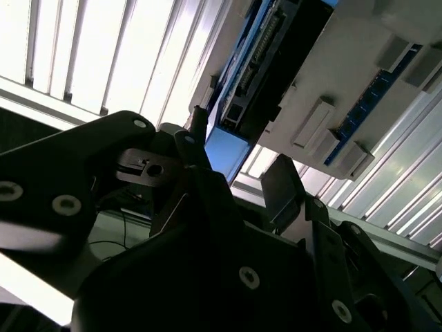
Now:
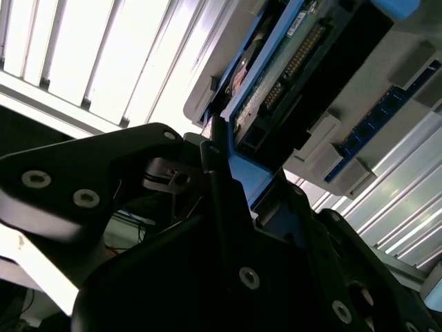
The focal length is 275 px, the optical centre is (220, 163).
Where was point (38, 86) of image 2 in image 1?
[62, 100]
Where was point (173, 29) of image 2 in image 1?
[174, 38]
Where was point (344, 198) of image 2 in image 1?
[349, 181]
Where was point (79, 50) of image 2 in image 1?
[95, 65]
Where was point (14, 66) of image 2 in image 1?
[41, 84]
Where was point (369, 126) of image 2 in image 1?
[362, 109]
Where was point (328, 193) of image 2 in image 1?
[333, 178]
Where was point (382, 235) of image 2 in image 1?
[392, 216]
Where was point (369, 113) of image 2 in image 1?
[361, 97]
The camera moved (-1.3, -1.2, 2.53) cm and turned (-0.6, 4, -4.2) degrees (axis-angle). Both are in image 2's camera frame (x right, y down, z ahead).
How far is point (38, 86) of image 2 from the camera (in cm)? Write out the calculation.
Match in image 1: (62, 100)
Lens distortion: small
Without the rotation = (62, 100) rotated by (0.6, -4, 4.2) degrees = (40, 81)
Parallax in y = 81 − 86 = -5 px, too small to triangulate
Estimated depth ≈ 25.7 cm
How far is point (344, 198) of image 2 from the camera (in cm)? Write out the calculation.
Match in image 1: (349, 181)
Lens distortion: small
Without the rotation = (349, 181) rotated by (0.6, -4, 4.2) degrees = (325, 186)
Parallax in x = 325 − 344 = -19 px
Pixels from centre = 325 − 220 = 105 px
Depth = (focal length × move right − pixels from centre × move ahead) ÷ parallax = (275 × (-1.3) − 105 × 2.53) ÷ (-19) = (-357.5 − 265.65) ÷ (-19) = -623.15 ÷ (-19) = 32.8 cm
